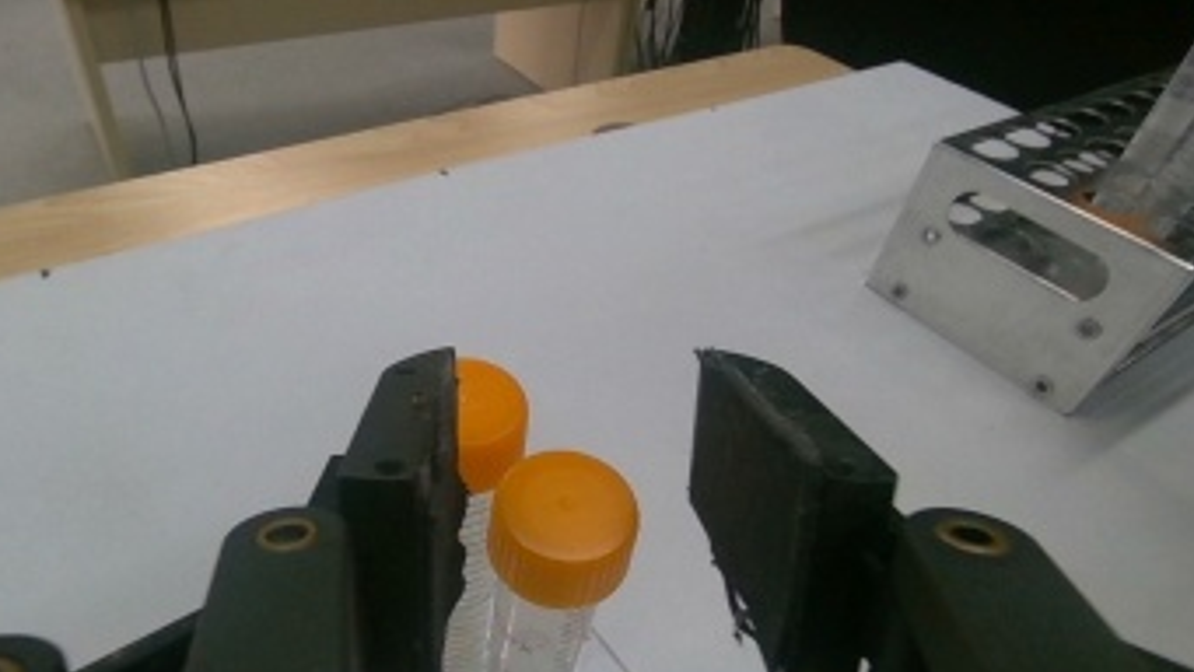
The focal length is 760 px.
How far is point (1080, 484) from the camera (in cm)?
27.8
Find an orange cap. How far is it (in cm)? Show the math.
Pixel: (565, 516)
Edge pixels: (563, 453), (563, 607)
Apparent size = 607 - 453 = 154 px
Real size ≈ 2.2 cm
Depth = focal length × real size / apparent size = 760 × 2.2 / 154 = 10.9 cm
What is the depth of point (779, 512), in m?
0.083
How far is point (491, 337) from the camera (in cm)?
31.8
